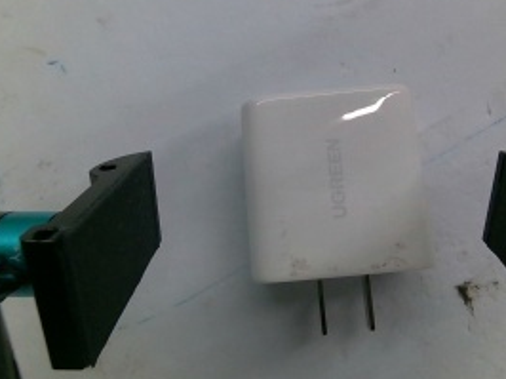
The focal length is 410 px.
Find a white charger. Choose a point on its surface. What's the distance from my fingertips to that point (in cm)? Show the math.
Where the fingertips would meet: at (320, 197), depth ≈ 11.4 cm
White charger: at (331, 145), depth ≈ 10.7 cm
Ahead = object depth - fingertip depth = 10.7 - 11.4 = -0.7 cm
Right of the fingertips ≈ 0.2 cm
Down from the fingertips ≈ -1.4 cm
Distance = √(ahead² + right² + down²) = √((-0.7)² + 0.2² + (-1.4)²) = 1.6 cm
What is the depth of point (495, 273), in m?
0.125
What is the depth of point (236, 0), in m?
0.144
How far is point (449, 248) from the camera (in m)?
0.127
